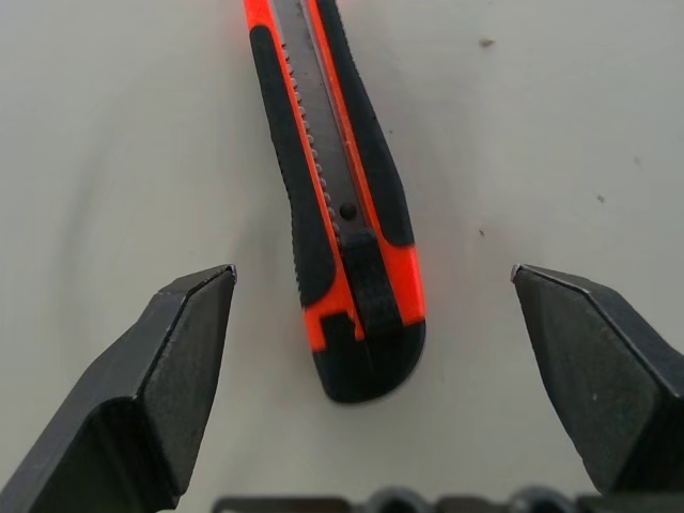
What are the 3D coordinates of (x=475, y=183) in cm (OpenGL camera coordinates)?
(4.2, 2.3, -13.2)

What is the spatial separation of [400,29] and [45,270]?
0.133m

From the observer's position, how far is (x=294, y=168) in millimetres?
123

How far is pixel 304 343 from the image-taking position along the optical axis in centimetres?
12.2

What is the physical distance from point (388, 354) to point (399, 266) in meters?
0.025

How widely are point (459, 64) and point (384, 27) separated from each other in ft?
0.088

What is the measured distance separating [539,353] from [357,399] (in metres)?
0.050

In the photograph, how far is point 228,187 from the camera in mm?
126

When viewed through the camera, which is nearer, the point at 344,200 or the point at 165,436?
the point at 165,436

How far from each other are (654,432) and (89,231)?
0.144 metres

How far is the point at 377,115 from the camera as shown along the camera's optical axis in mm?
132

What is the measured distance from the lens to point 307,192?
0.122m

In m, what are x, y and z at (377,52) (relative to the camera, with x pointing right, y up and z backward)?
(0.011, 0.064, -0.131)

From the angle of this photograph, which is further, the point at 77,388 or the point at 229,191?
the point at 229,191

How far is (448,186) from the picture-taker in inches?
5.14

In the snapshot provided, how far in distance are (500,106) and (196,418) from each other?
125 millimetres

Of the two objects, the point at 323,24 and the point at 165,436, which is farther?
the point at 323,24

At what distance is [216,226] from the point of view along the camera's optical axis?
4.95 inches

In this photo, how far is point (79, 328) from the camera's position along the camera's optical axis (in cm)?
12.5

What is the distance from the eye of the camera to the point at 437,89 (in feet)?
0.435

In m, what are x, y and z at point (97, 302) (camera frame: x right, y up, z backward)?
(-0.074, -0.014, -0.126)
